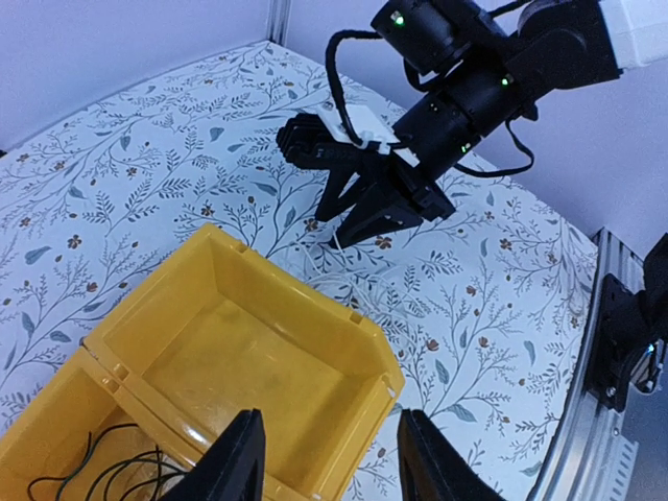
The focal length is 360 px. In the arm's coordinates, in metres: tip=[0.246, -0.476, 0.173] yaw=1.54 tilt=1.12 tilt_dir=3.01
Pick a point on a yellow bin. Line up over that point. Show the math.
Yellow bin: pixel (221, 336)
Going straight down, the gripper lands at: (283, 457)
Error right in the image ≈ -0.055 m
Error up in the image ≈ 0.090 m
Image right, in the arm's axes = (cos(yaw), sin(yaw)) = (cos(1.54), sin(1.54)) = (0.031, 1.000)
Image up, in the arm's axes = (-sin(yaw), cos(yaw)) = (-1.000, 0.031)
Move = error right × image right + error up × image up = -0.055 × (0.031, 1.000) + 0.090 × (-1.000, 0.031) = (-0.092, -0.052) m
New position = tip + move = (0.246, -0.476) + (-0.092, -0.052) = (0.154, -0.528) m
Distance to move = √((-0.092)² + (-0.052)²) = 0.106 m
Lined up before the move (within 0.02 m)? 0.106 ≥ 0.02, so no
